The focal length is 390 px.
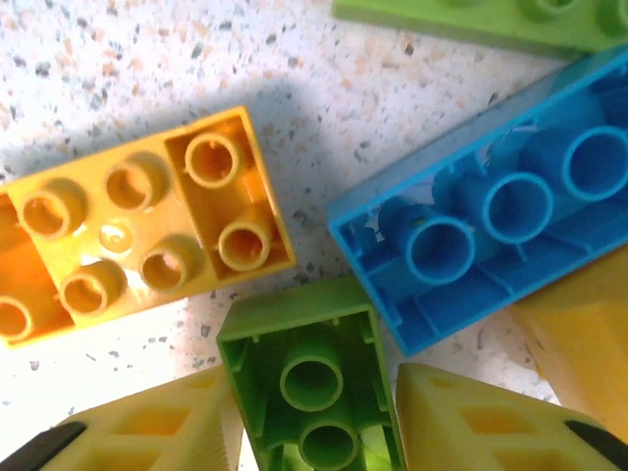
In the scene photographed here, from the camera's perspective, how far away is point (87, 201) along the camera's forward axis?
72 mm

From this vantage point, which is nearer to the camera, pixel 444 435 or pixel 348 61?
pixel 444 435

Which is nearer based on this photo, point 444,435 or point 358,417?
point 444,435

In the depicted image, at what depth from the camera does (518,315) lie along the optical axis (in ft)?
0.29

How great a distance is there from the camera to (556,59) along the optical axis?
0.08m

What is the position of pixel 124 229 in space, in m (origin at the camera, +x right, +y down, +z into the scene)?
(-0.036, -0.002, 0.073)

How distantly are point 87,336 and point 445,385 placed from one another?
88 millimetres

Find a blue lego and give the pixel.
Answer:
(491,211)

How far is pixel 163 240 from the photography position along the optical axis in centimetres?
7.3

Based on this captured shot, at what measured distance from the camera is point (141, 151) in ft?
0.23

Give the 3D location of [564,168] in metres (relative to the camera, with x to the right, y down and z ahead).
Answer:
(0.044, -0.013, 0.068)

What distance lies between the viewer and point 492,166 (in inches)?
3.10

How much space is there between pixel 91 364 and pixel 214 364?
0.107 feet

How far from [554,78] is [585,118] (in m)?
0.01

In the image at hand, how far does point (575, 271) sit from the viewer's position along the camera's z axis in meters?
0.08

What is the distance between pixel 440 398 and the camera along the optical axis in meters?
0.07

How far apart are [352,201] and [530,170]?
3.6 cm

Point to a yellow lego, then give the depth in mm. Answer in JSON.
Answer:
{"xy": [137, 231], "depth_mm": 73}

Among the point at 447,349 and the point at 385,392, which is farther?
the point at 447,349

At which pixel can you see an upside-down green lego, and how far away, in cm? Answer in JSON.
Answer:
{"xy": [312, 378], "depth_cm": 8.8}
